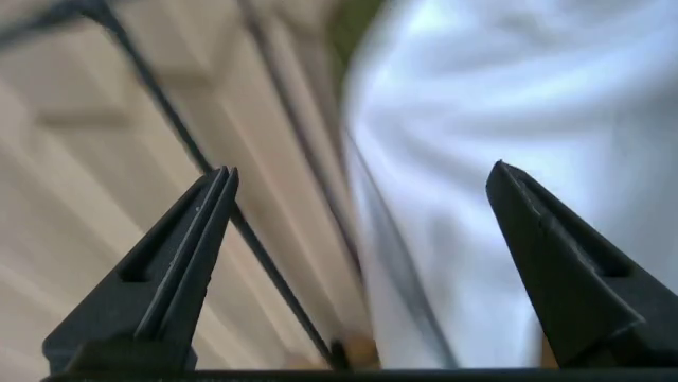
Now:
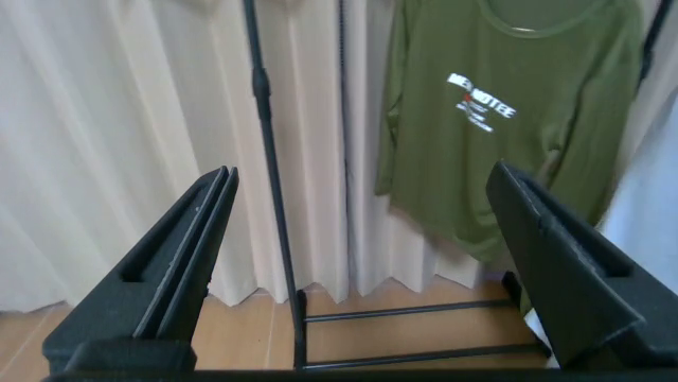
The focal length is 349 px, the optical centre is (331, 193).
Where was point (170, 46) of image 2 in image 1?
[100, 170]
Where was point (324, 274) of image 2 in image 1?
[350, 312]
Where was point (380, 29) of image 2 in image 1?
[318, 65]
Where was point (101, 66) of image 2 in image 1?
[32, 217]
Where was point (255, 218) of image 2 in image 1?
[261, 292]
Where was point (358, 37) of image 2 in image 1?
[299, 84]
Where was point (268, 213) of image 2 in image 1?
[273, 284]
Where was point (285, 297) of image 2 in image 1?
[321, 350]
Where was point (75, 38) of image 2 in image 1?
out of view
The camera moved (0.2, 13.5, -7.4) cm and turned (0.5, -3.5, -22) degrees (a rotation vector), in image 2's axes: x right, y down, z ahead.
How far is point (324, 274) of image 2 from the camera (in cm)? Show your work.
Same point in image 1: (350, 312)
Lens distortion: small
Corrected for the turn = (350, 312) rotated by (-0.5, 3.5, 22) degrees = (324, 318)
Shift in y = 318 - 274 = 44 px
Pixels from centre = 318 - 193 = 125 px
Depth = (focal length × move down - pixels from centre × move ahead) / shift = (349 × 13.5 - 125 × (-7.4)) / 44 = (4711.5 - (-925)) / 44 = 5636.5 / 44 = 128.1 cm
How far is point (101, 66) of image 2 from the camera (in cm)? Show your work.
Same point in image 1: (32, 217)
Lens distortion: small
Corrected for the turn = (32, 217) rotated by (-0.5, 3.5, 22) degrees = (78, 114)
Shift in y = 114 - 66 = 48 px
Pixels from centre = 114 - 193 = -79 px
Depth = (focal length × move down - pixels from centre × move ahead) / shift = (349 × 13.5 - (-79) × (-7.4)) / 48 = (4711.5 - 584.6) / 48 = 4126.9 / 48 = 86.0 cm
